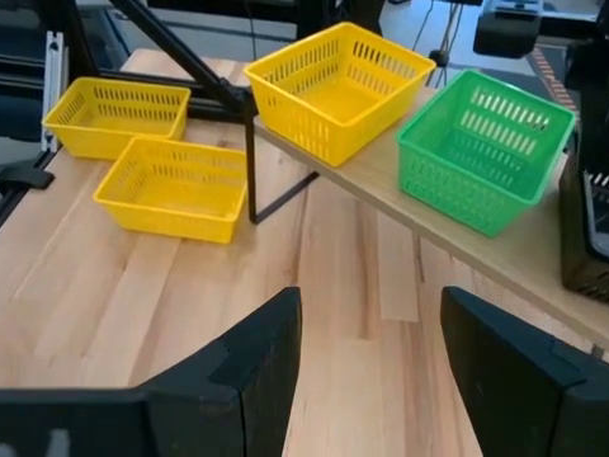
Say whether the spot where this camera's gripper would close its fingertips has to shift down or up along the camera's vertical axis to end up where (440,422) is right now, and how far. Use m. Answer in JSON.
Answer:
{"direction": "down", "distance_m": 0.160}

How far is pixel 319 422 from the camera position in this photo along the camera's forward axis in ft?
1.190

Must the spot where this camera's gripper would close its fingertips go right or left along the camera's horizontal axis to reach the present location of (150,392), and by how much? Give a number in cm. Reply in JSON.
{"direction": "left", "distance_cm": 3.2}

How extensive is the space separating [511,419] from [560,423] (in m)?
0.014

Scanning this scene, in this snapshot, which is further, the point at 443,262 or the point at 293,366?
the point at 443,262

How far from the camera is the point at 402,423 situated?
36.5 centimetres

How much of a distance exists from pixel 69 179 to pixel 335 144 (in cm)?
37.9

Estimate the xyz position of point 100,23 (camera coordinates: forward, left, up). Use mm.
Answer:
(1194, 568, 576)

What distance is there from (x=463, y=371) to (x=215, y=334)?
0.353 m

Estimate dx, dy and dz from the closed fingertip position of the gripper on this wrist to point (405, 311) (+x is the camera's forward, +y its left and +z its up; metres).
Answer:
(0.335, -0.092, -0.072)

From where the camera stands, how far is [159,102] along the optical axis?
0.595 metres

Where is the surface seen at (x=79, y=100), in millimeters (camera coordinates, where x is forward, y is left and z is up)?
(575, 301, 172)

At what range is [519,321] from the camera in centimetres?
7.9

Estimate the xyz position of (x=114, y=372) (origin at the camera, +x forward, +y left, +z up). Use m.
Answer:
(0.382, 0.170, -0.131)

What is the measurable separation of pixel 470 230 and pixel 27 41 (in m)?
1.496

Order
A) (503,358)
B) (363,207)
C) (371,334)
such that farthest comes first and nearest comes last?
(363,207), (371,334), (503,358)

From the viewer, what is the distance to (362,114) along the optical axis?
32.4cm

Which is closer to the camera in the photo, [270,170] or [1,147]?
[270,170]

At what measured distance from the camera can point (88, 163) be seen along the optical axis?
0.558m

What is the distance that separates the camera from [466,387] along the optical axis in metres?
0.091

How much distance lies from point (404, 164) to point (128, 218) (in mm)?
309

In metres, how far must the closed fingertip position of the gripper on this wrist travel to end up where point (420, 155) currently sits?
0.216

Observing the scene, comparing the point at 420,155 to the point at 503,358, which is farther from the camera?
the point at 420,155

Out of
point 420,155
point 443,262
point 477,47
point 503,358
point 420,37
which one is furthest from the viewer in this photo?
point 420,37

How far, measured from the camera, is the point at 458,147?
40.1 centimetres

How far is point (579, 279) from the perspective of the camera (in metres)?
0.275

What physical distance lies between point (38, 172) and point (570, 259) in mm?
582
